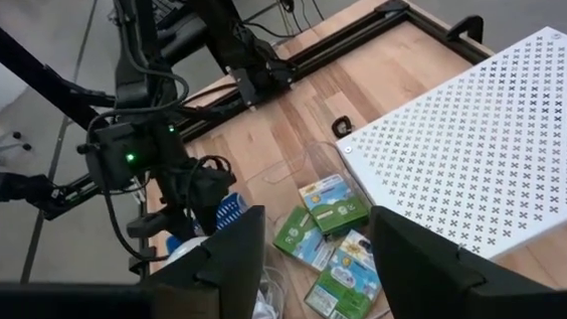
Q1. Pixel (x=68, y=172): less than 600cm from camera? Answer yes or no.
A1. Yes

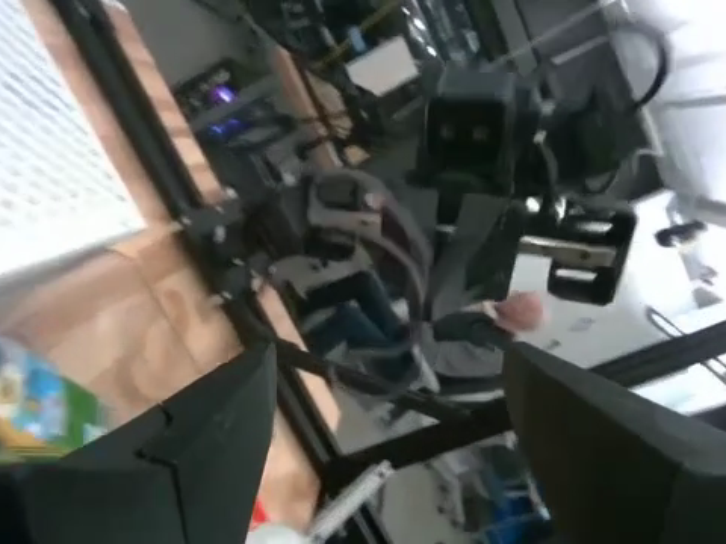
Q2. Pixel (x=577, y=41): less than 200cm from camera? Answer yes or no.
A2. No

